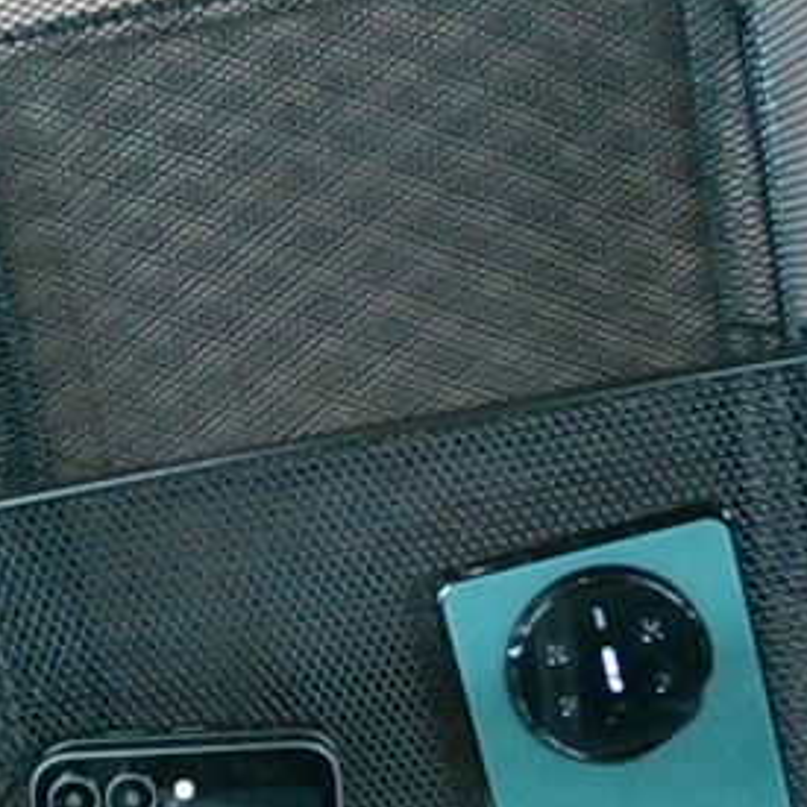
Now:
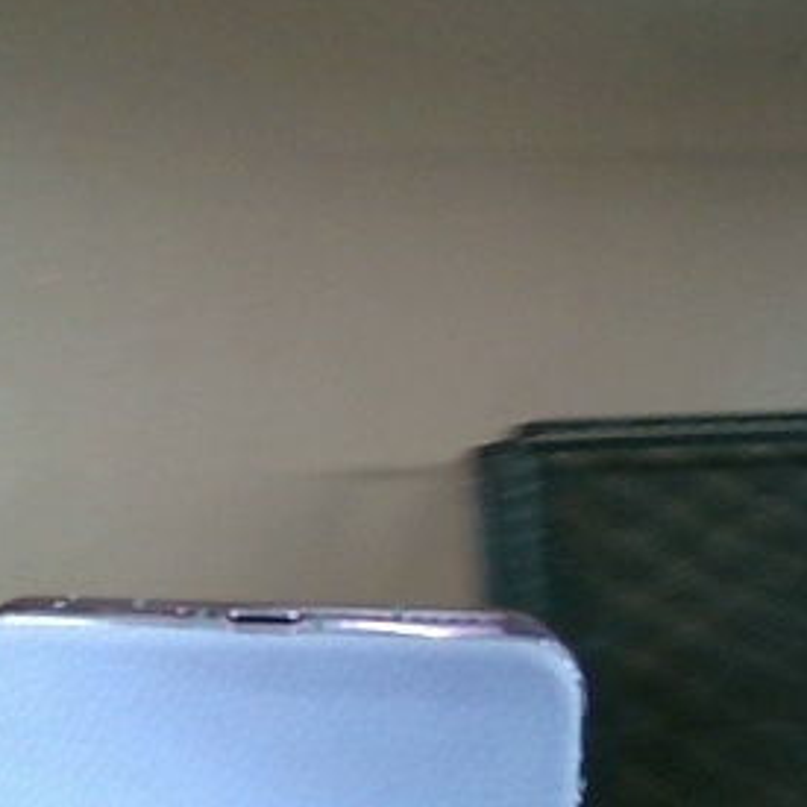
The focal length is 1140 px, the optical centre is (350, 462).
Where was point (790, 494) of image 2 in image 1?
[252, 50]
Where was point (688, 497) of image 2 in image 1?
[148, 68]
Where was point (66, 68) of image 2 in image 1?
out of view
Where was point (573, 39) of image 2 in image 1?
out of view
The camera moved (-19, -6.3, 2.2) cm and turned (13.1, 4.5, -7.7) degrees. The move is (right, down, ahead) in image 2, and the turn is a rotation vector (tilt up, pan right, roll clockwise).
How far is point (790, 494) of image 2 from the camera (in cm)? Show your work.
Match in image 1: (252, 50)
Lens distortion: small
Without the rotation = (252, 50) rotated by (-13.1, -4.5, 7.7) degrees = (205, 309)
Shift in x = 205 − 790 = -585 px
Pixels from centre = 205 − 350 = -145 px
Depth = (focal length × move right − pixels from centre × move ahead) / shift = (1140 × (-19) − (-145) × 2.2) / (-585) = (-21660 − (-319)) / (-585) = -21341 / (-585) = 36.5 cm
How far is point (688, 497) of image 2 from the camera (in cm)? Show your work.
Match in image 1: (148, 68)
Lens distortion: small
Without the rotation = (148, 68) rotated by (-13.1, -4.5, 7.7) degrees = (103, 311)
Shift in x = 103 − 688 = -585 px
Pixels from centre = 103 − 350 = -247 px
Depth = (focal length × move right − pixels from centre × move ahead) / shift = (1140 × (-19) − (-247) × 2.2) / (-585) = (-21660 − (-543.4)) / (-585) = -21116.6 / (-585) = 36.1 cm
